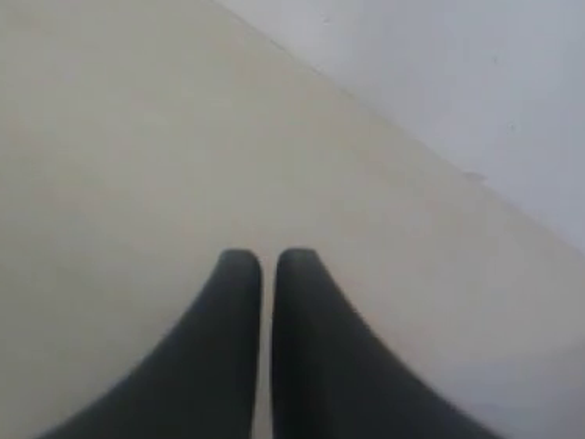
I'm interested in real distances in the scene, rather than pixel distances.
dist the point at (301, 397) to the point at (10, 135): 34.8 cm
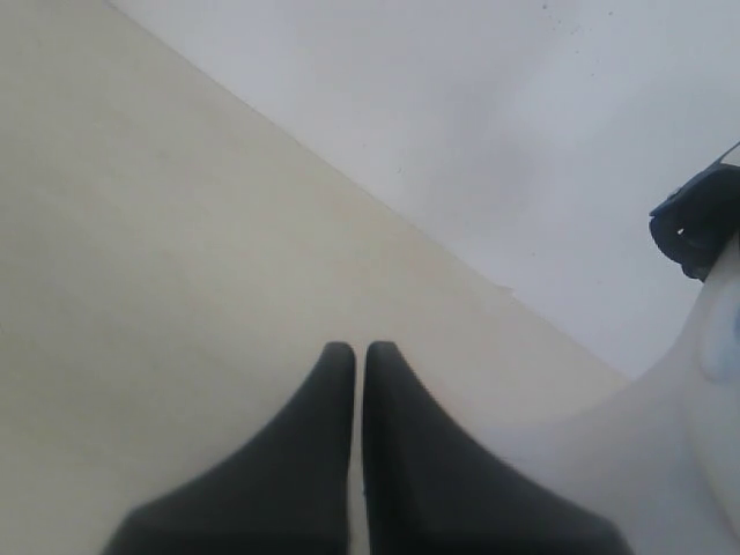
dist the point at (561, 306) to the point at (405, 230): 25.7 cm
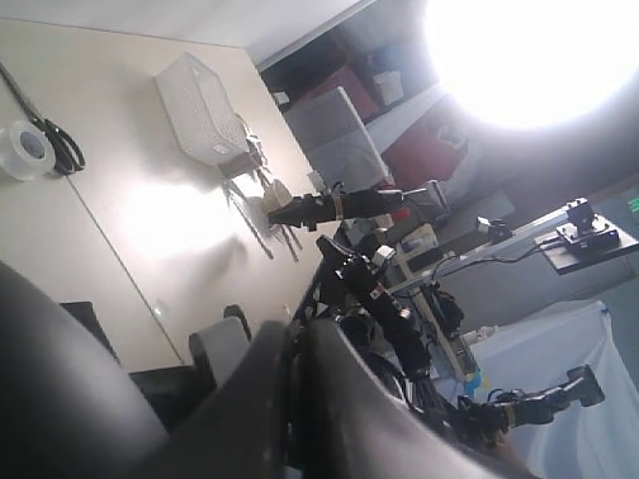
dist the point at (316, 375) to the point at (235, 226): 122.4 cm
